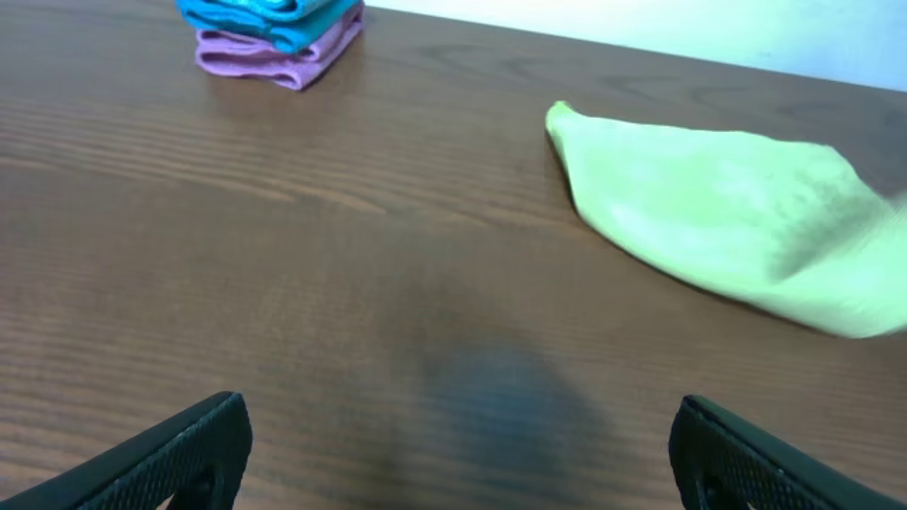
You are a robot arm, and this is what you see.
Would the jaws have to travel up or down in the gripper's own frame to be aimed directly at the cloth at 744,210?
down
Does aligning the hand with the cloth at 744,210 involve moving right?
yep
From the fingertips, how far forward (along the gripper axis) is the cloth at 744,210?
0.261 metres
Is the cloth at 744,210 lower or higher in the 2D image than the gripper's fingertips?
higher
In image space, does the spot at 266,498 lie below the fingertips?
yep
